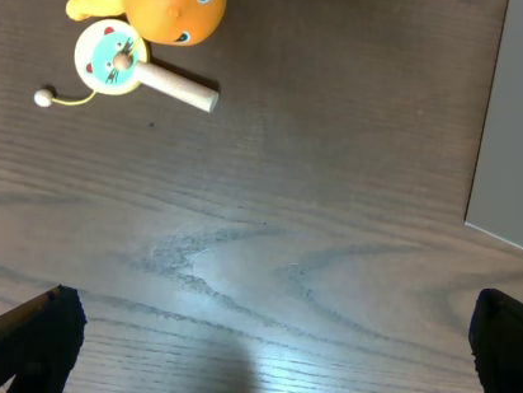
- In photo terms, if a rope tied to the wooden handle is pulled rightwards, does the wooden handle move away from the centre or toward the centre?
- toward the centre
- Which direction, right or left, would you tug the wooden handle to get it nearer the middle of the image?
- right
